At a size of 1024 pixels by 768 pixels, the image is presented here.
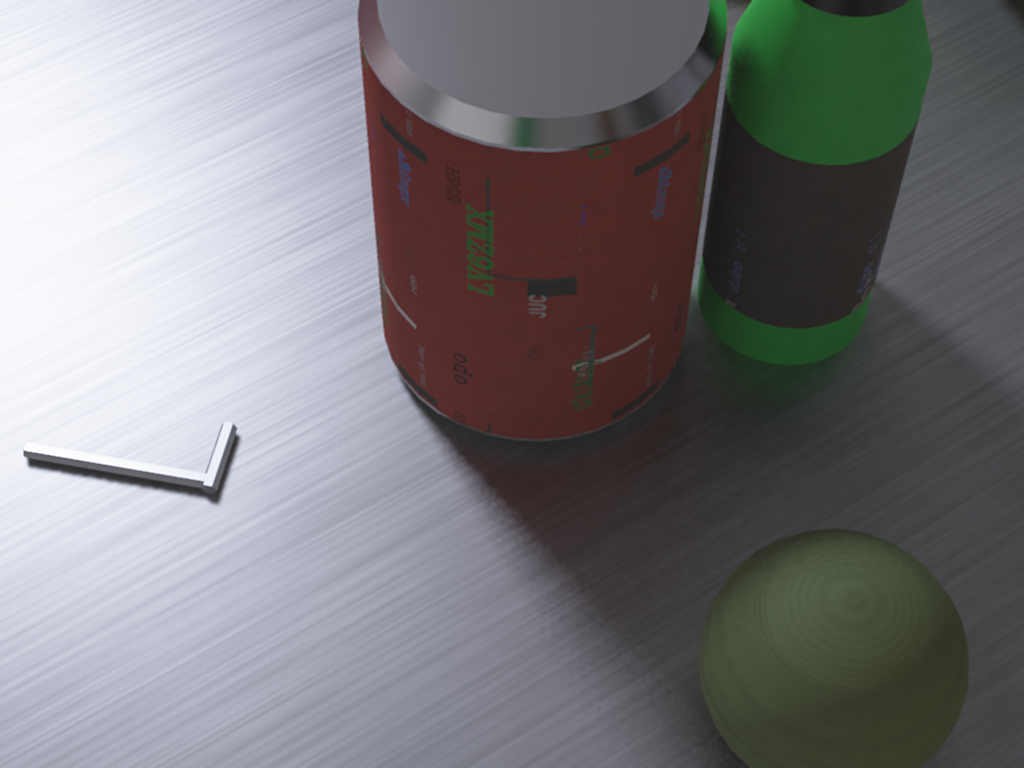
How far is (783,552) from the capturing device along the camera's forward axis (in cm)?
37.9

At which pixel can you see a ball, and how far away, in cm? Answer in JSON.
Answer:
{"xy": [833, 655], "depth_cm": 36.2}

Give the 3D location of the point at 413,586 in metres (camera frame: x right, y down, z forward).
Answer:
(-0.022, 0.045, 0.428)

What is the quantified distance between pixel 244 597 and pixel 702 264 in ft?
0.45

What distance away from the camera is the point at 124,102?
51.0 cm

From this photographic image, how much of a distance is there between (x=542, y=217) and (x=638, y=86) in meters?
0.03

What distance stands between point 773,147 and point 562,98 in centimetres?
6.2

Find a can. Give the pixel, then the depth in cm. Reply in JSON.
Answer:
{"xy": [538, 199], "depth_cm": 37.4}

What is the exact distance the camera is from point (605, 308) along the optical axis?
0.41 metres

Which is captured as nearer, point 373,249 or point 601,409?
point 601,409

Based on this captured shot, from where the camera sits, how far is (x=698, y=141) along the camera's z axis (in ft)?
1.27

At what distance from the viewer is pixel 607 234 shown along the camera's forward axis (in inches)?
15.21

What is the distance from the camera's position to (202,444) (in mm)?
449

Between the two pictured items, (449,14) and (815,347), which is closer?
(449,14)

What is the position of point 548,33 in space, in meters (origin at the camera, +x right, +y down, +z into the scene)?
(0.007, -0.068, 0.373)

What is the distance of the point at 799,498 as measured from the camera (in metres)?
0.44

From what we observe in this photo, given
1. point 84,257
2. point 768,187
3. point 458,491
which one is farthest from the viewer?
point 84,257

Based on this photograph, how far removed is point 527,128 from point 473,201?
24 mm

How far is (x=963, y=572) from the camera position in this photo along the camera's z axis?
1.414 ft
